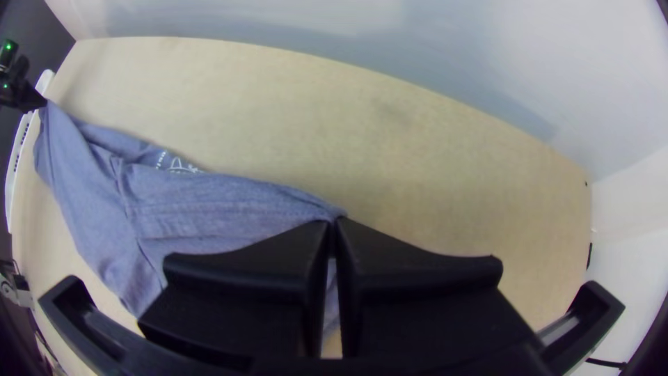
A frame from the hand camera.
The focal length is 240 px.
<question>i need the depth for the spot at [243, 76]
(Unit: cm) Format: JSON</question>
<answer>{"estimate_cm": 21.7}</answer>
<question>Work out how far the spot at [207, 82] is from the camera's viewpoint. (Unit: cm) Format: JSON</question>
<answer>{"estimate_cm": 21.6}</answer>
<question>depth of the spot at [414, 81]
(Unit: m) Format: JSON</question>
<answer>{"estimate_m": 0.368}</answer>
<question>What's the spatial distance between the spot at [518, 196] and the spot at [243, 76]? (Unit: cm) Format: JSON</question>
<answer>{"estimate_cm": 29.6}</answer>
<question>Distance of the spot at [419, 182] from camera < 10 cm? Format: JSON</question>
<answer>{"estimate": false}</answer>
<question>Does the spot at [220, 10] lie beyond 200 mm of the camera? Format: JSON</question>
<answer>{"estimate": true}</answer>
